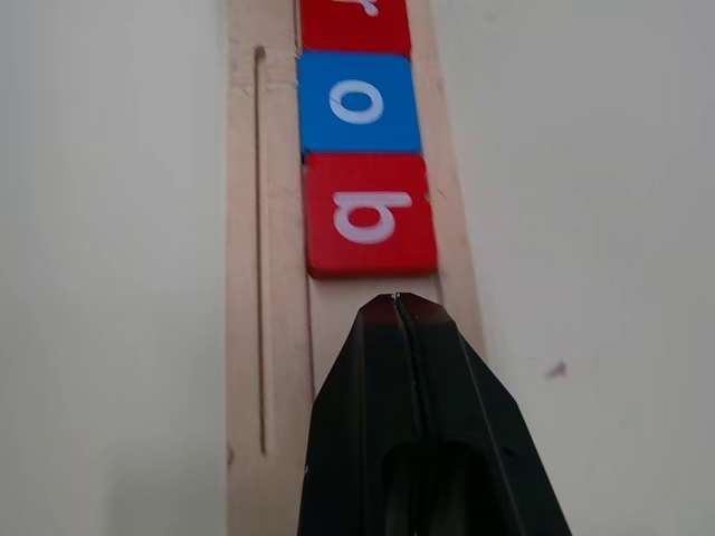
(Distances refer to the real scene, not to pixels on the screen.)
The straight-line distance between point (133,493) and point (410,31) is 14.0 cm.
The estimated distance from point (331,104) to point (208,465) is 9.3 cm.
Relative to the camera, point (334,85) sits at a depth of 11.7 cm.
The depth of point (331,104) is 11.5 cm.
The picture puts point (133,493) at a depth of 9.4 cm.
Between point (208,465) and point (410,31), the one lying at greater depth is point (410,31).
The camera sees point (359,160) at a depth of 11.2 cm.
